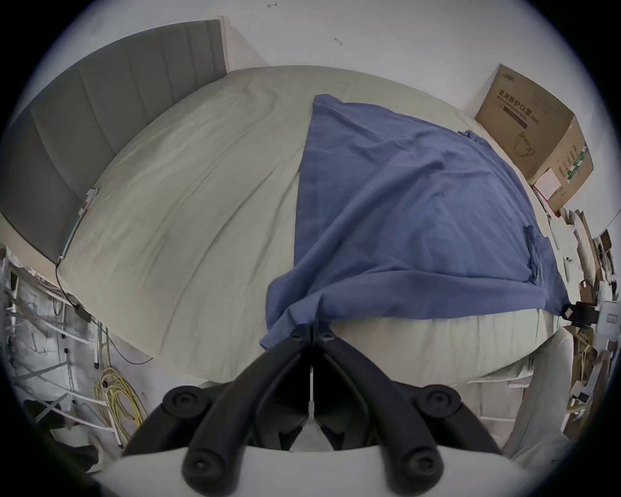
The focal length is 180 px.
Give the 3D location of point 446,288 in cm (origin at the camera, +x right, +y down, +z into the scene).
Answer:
(14.9, 4.3, 16.3)

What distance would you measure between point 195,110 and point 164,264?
44.0 centimetres

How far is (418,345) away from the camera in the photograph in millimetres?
143

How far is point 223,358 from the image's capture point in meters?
0.13

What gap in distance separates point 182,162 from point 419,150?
0.39m

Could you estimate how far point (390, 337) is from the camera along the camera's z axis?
0.490 ft

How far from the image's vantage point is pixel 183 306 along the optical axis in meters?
0.14

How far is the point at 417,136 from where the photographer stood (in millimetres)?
288

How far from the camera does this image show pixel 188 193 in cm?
19.1

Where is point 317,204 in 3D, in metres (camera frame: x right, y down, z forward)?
(0.007, -0.048, 0.192)

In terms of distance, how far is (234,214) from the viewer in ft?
0.59

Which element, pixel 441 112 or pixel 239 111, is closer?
pixel 239 111

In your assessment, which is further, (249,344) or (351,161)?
(351,161)

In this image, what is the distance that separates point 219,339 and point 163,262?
0.10 metres

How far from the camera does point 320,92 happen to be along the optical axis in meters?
0.36

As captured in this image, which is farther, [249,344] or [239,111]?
[239,111]

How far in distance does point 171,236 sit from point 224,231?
6.7cm
